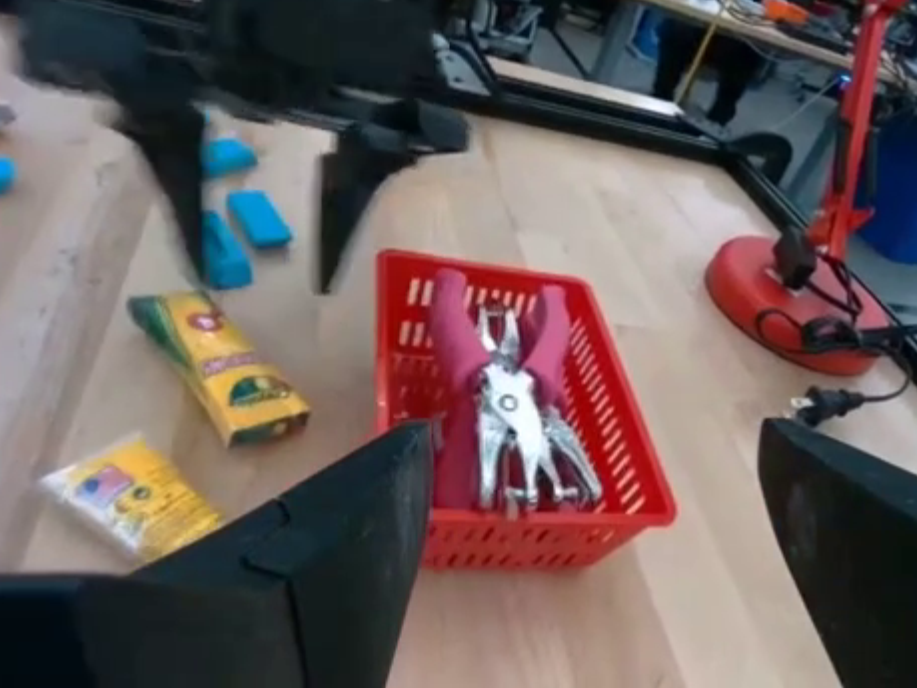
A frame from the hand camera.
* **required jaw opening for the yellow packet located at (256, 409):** 3.0 centimeters
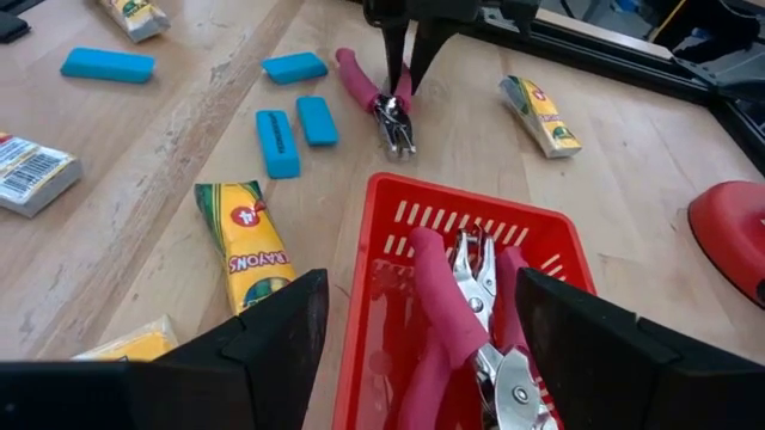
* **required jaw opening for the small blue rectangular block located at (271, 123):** 2.2 centimeters
